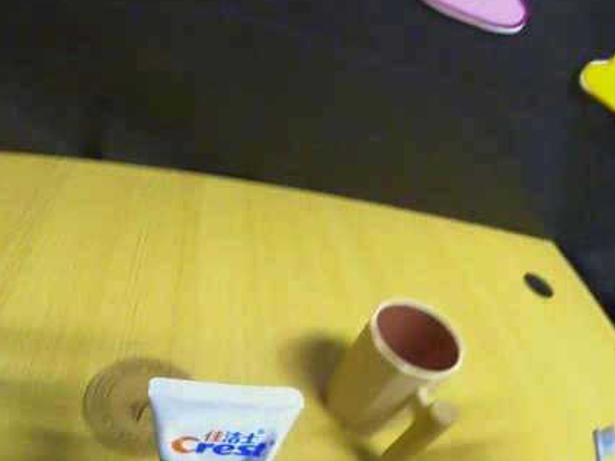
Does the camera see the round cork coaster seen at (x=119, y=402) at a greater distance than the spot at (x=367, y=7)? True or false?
False.
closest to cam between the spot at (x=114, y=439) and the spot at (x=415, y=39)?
The nearer one is the spot at (x=114, y=439).
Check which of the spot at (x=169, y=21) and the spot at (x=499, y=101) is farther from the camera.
The spot at (x=499, y=101) lies farther out.
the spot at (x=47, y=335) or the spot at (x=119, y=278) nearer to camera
The spot at (x=47, y=335) is nearer.
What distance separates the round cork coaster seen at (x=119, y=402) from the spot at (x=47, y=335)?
Around 9.4 cm.
